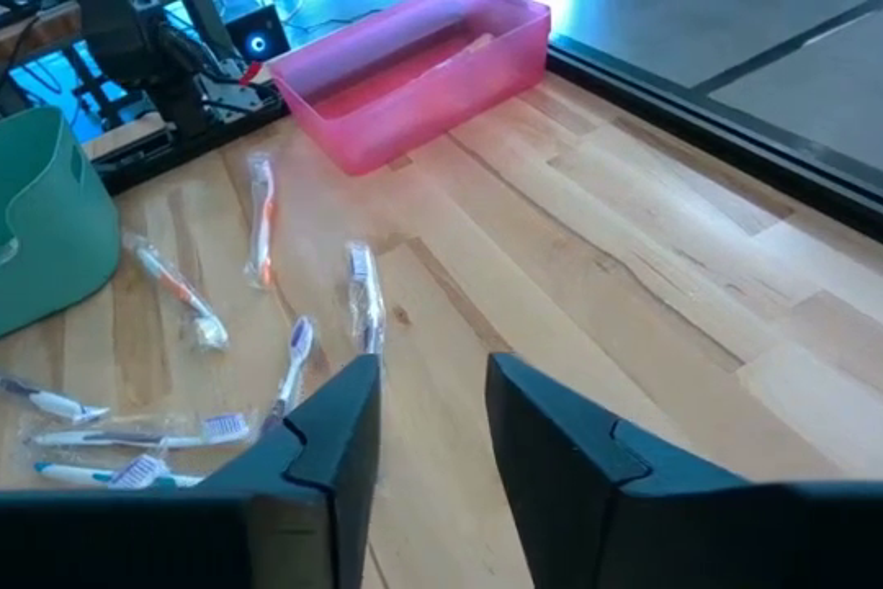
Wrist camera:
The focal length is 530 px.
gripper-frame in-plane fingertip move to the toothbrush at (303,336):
left by 3.0 inches, down by 4.4 inches
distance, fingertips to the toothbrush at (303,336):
11.2 inches
